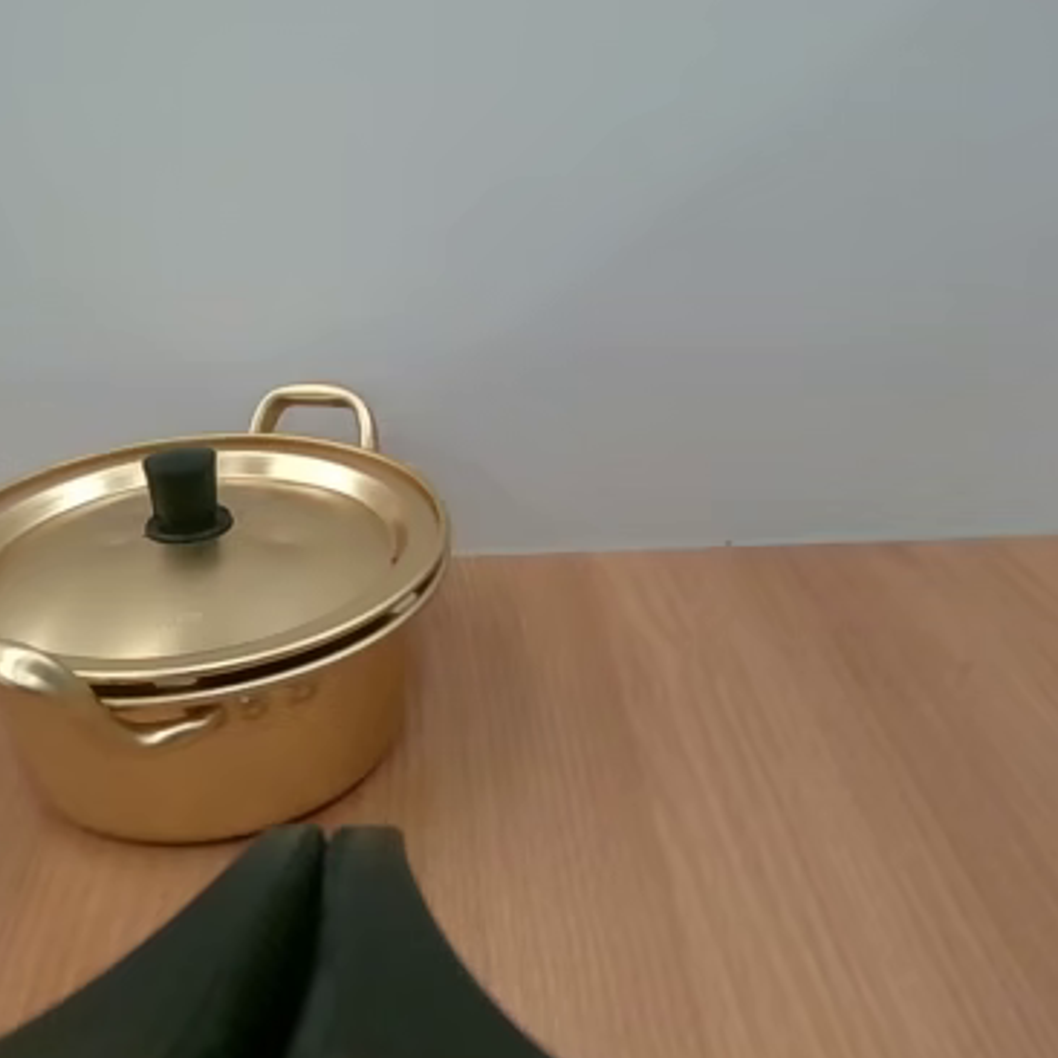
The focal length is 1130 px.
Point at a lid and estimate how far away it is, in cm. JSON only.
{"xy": [180, 562], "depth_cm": 33.4}
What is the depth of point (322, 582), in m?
0.329
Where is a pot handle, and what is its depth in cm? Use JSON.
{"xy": [328, 397], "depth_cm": 42.7}
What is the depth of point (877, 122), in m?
0.418
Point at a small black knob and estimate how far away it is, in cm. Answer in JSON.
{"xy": [180, 475], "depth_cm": 33.9}
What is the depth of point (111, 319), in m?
0.452
